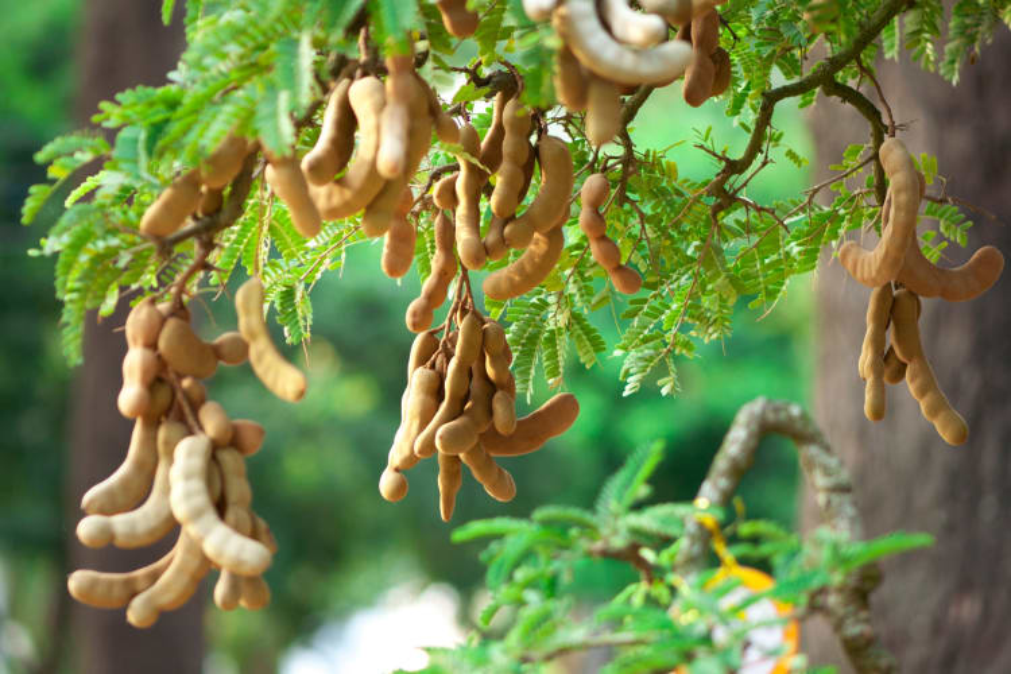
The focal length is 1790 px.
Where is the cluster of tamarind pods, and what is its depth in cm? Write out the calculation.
Location: (184, 465)
Edge pixels: (151, 624), (251, 279)
Size in the image = sqrt((251 - 151)**2 + (624 - 279)**2) = 359 px
Real size ~ 21.3 cm
Distance from the camera = focal length * real size / size in the image = 1790 * 21.3 / 359 = 106.2 cm
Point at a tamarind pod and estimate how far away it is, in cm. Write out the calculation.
Location: (922, 372)
Edge pixels: (895, 293), (952, 444)
Size in the image = sqrt((952 - 895)**2 + (444 - 293)**2) = 161 px
Real size ~ 11.4 cm
Distance from the camera = focal length * real size / size in the image = 1790 * 11.4 / 161 = 126.7 cm
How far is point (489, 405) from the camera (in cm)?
118.9
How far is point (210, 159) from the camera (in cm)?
103.9
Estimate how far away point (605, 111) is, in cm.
104.6
